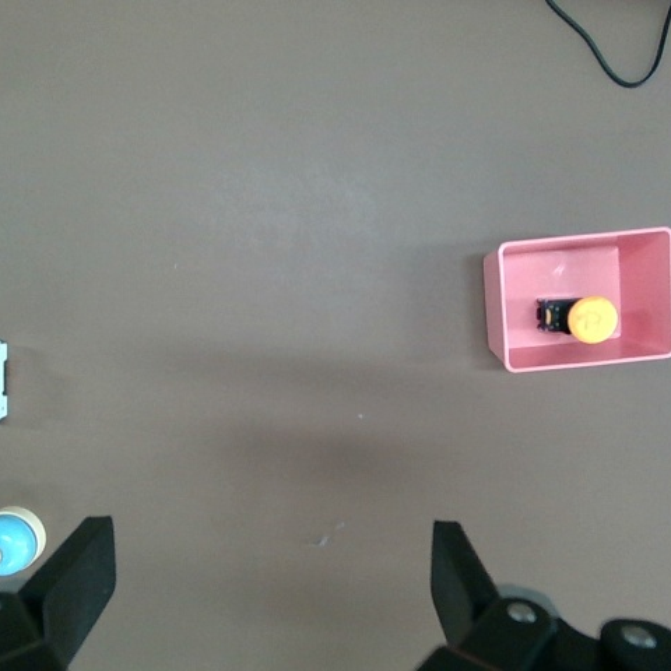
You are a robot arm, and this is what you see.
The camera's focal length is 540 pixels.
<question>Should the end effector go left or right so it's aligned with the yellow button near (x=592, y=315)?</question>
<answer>right</answer>
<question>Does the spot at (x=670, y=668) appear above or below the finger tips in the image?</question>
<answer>below</answer>
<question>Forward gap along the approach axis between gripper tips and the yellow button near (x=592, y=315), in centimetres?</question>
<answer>27.7</answer>
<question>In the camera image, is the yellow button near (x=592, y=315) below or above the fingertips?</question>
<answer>above</answer>
